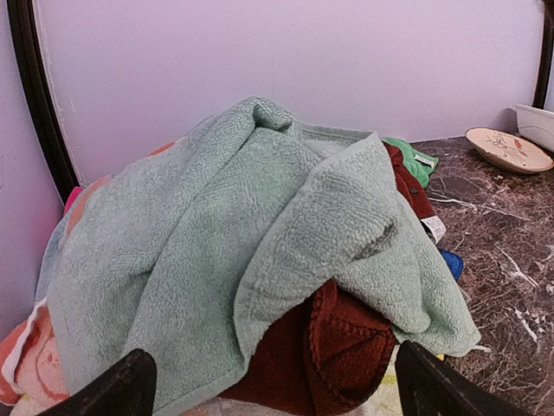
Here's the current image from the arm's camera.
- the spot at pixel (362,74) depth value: 46.3 centimetres
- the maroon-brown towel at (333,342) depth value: 15.2 centimetres
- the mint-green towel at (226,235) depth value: 14.2 centimetres
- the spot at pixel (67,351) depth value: 12.5 centimetres
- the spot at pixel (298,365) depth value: 13.3 centimetres
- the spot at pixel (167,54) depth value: 37.0 centimetres
